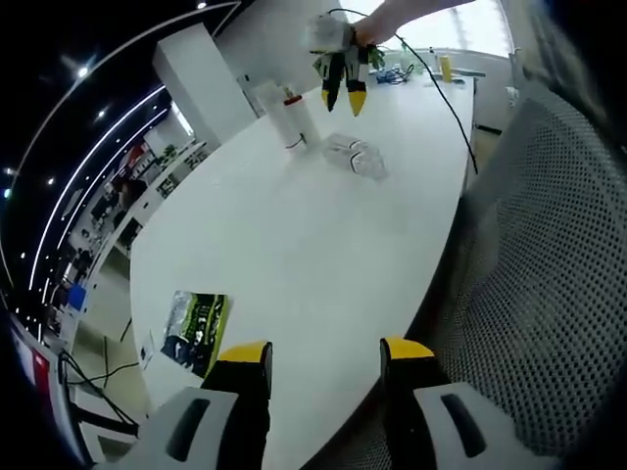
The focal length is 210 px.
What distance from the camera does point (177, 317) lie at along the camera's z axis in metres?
0.257

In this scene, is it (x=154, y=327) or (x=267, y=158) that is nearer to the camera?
(x=154, y=327)

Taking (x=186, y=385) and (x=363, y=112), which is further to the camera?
(x=363, y=112)

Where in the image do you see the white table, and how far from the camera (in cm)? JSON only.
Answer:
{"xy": [294, 256], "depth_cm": 24.8}

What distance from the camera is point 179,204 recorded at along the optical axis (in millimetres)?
609

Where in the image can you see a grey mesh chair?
(549, 274)

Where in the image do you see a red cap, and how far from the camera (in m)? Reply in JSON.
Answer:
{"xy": [292, 100], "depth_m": 0.344}

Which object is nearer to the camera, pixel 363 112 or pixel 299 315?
pixel 299 315

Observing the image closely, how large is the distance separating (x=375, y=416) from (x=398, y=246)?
164mm

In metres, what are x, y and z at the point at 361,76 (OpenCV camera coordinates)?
(0.061, -0.277, 0.247)

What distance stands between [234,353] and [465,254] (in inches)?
8.17

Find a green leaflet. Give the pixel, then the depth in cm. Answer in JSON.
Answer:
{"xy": [196, 328], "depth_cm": 23.1}

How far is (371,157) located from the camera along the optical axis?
0.280 meters

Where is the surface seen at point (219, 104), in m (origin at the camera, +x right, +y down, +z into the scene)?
(-1.373, -1.896, 2.000)

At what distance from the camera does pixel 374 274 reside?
0.195 m

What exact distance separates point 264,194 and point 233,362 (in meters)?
0.339

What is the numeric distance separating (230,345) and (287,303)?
0.088 m

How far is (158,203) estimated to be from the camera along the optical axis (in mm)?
1644

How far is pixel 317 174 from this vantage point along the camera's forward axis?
343mm

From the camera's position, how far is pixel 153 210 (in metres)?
1.606

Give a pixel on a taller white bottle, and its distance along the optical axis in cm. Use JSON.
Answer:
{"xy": [268, 98], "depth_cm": 31.4}

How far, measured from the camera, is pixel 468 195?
7.82 inches
